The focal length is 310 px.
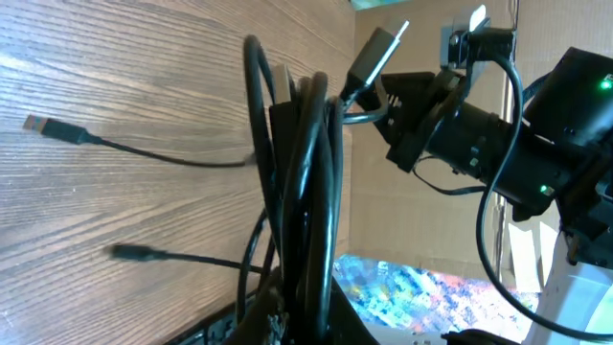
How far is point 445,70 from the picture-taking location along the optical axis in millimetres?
278

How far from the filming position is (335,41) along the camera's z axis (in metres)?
0.889

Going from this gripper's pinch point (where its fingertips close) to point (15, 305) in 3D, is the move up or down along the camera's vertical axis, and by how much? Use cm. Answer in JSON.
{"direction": "down", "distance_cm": 9.5}

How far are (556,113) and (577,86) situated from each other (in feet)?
0.070

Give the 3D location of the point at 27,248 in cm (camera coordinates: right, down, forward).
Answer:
(-27.9, 7.5, 30.6)

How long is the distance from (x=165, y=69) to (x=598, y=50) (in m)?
0.953

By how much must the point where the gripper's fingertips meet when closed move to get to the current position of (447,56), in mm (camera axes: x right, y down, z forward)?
(112, -126, 150)

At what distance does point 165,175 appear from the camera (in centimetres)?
43.6

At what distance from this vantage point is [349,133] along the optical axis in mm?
1020

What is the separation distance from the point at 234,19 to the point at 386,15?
0.620 m

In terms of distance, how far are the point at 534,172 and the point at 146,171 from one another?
43.1cm

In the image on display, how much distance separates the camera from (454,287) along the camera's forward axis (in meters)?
0.923

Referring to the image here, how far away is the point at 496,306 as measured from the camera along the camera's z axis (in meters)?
0.873

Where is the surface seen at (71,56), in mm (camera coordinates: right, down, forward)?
(-252, -125, 329)

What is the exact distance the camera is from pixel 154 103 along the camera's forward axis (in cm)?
41.5

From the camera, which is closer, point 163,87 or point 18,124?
point 18,124

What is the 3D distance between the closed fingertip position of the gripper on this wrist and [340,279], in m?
1.084

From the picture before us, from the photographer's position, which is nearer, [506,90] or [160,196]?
[160,196]

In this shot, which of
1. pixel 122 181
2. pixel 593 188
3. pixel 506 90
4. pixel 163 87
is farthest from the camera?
pixel 506 90

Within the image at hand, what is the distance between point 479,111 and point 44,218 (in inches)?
17.18

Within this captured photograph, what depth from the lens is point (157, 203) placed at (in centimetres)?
42.8

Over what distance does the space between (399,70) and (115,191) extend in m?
0.853

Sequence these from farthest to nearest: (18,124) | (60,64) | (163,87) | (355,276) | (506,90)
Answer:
(355,276)
(506,90)
(163,87)
(60,64)
(18,124)

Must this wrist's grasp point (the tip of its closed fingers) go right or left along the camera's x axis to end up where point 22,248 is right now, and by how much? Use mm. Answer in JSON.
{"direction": "left", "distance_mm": 279}

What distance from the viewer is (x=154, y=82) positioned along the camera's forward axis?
414 millimetres

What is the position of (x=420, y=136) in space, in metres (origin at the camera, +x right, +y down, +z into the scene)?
(0.099, -0.032, 0.271)
